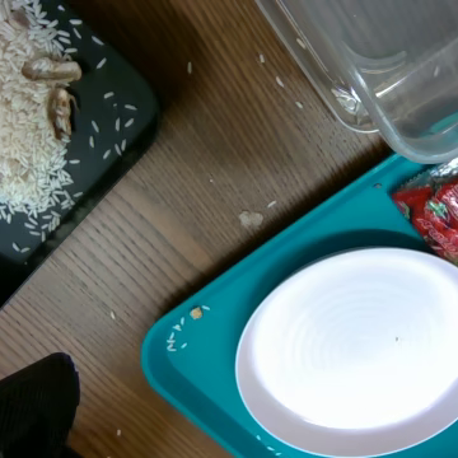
to get centred horizontally in the frame, the red wrapper needs to go left.
Going from the teal tray near 358,220 to the white plate near 369,337 in camera left/right, up/down and forward/back terms: 15 mm to the right, 85 mm down and 33 mm forward.
In image terms, the vertical direction the white plate near 369,337 must move to reach the red wrapper is up.
